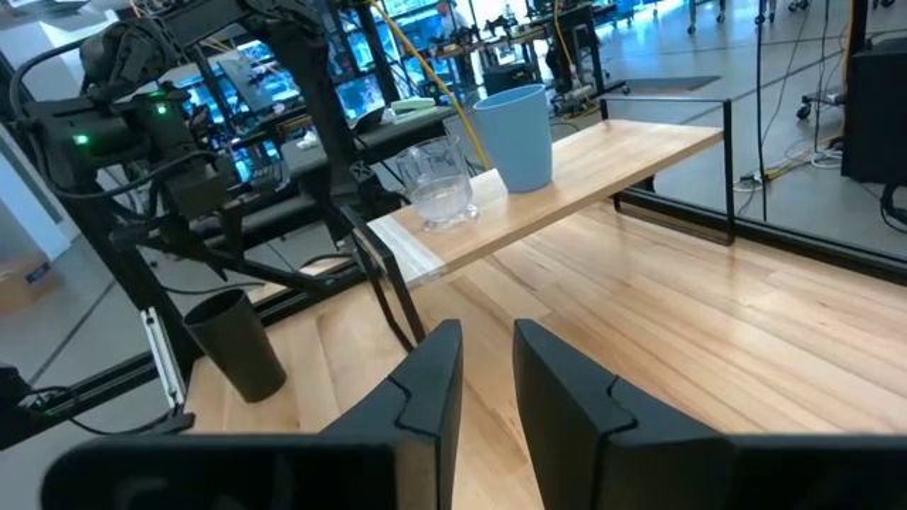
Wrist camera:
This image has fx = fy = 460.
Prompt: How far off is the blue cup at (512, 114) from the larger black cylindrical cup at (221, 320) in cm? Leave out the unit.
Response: 40.7

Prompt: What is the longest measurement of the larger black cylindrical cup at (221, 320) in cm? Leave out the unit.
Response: 14.4

